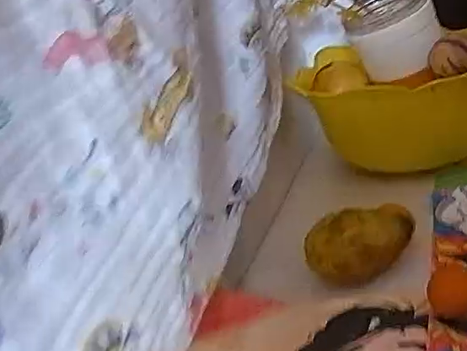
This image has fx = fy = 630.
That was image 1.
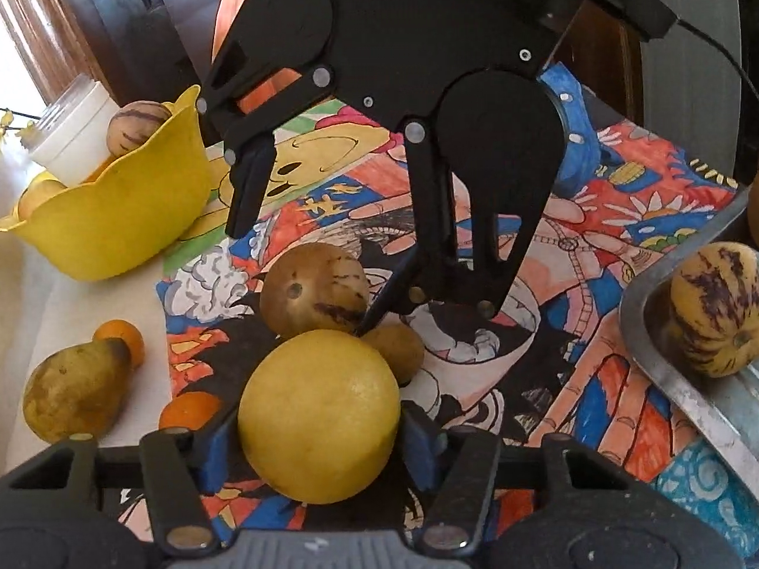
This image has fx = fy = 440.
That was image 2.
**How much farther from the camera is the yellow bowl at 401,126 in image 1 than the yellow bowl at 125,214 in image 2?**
0.217 m

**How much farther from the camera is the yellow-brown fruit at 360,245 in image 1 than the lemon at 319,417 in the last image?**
0.290 m

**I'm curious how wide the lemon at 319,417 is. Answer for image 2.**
0.049 m

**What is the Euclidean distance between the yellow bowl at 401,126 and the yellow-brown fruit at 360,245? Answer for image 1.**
0.149 m

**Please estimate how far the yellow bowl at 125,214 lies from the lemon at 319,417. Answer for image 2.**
0.245 m

